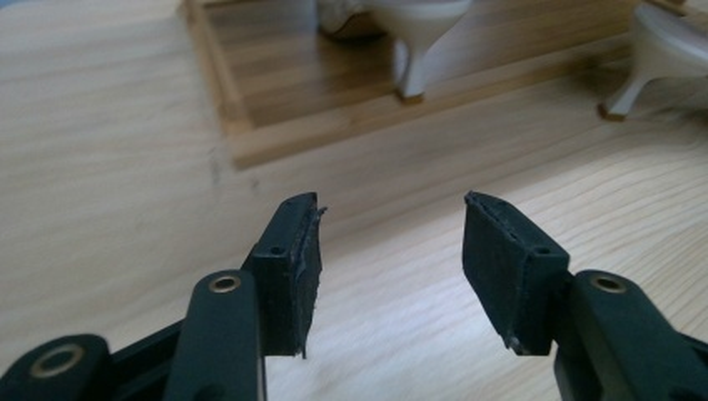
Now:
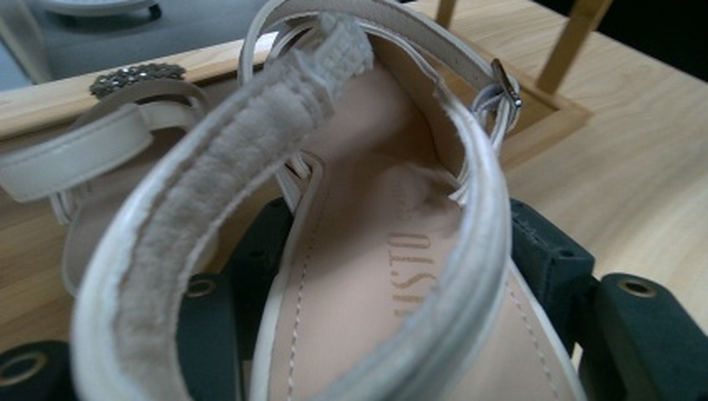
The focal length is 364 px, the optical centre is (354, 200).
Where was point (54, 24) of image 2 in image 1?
out of view
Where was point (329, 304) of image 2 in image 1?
out of view
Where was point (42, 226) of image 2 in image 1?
[287, 44]
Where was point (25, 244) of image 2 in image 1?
[280, 52]
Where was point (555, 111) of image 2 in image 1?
[680, 18]
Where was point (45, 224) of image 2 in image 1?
[289, 44]
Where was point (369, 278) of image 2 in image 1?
out of view
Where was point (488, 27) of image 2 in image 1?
out of view
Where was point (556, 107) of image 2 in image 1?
[682, 15]
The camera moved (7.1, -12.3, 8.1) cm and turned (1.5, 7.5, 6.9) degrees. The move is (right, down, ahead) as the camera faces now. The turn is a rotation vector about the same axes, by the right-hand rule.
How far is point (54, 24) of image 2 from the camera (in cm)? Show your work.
Same point in image 1: out of view, so can't triangulate
Depth by eye ≈ 134.3 cm
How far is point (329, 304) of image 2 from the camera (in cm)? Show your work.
Same point in image 1: out of view, so can't triangulate
Depth by eye ≈ 7.0 cm
